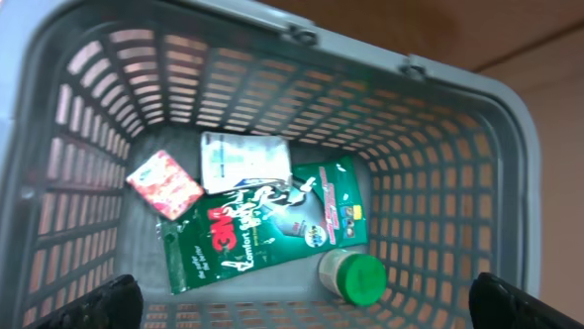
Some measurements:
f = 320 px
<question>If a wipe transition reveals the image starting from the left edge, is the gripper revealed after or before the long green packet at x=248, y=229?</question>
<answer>After.</answer>
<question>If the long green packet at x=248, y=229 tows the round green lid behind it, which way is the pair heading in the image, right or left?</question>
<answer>Left.</answer>
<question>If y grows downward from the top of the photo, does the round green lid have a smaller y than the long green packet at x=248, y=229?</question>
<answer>No.</answer>
